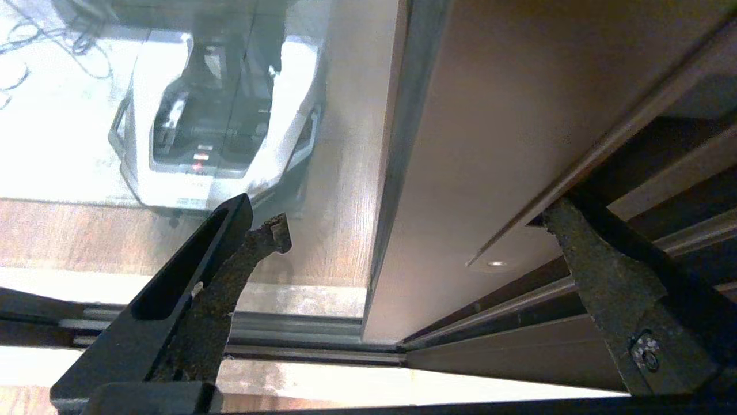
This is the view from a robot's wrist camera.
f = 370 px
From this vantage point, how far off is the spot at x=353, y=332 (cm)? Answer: 102.4 centimeters.
